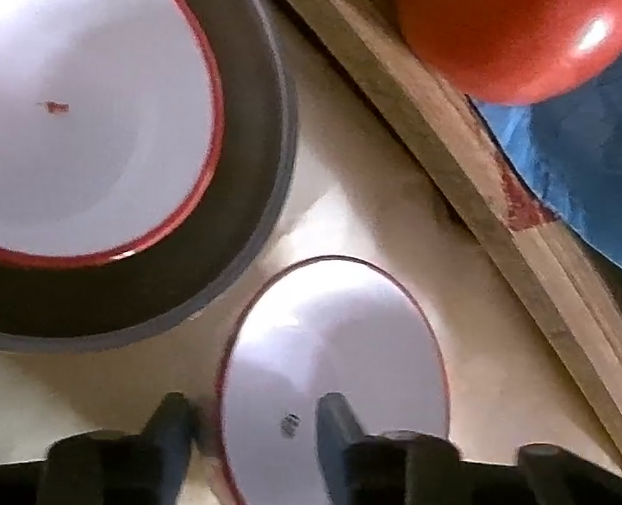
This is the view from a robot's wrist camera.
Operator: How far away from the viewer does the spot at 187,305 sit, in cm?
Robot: 13.4 cm.
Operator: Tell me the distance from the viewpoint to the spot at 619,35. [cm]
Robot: 15.1 cm.
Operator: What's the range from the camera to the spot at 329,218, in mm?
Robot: 220 mm.
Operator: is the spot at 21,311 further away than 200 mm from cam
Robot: No.
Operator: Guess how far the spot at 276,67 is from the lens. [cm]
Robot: 16.2 cm.
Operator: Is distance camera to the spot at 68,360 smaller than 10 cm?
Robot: No.
